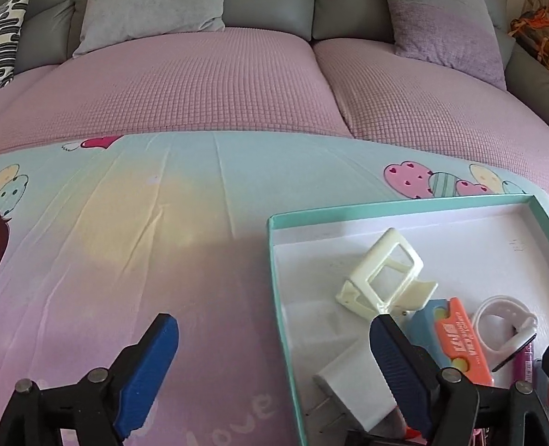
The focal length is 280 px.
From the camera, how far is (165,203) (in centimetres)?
21.3

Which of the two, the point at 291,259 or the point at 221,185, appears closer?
the point at 291,259

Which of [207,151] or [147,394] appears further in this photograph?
[207,151]

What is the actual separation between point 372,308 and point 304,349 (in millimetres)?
46

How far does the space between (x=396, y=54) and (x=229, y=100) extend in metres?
0.479

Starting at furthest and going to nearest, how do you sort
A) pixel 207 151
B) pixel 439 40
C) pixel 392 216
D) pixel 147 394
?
pixel 439 40, pixel 207 151, pixel 392 216, pixel 147 394

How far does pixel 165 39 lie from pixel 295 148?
1.632 ft

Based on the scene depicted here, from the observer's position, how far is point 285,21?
651 mm

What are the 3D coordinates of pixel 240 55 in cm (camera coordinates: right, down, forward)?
(-6.0, -30.1, 44.4)

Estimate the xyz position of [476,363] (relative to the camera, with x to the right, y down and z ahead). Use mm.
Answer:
(107, 72, 108)

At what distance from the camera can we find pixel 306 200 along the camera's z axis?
0.733 ft

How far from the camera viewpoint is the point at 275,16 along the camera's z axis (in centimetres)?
63.7

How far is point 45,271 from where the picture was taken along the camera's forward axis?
16.6 centimetres

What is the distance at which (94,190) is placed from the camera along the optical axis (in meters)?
0.219

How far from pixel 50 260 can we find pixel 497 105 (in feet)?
2.618

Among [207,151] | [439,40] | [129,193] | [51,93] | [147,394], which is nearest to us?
[147,394]

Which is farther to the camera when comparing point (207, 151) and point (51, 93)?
point (51, 93)

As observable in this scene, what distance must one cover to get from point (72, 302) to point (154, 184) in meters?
0.119

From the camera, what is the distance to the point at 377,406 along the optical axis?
4.28 inches

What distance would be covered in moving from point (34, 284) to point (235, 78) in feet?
1.187

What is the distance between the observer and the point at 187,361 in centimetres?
14.4

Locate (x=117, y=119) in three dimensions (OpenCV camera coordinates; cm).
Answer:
(-20.4, -14.0, 31.5)

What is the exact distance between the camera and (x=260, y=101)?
13.68 inches
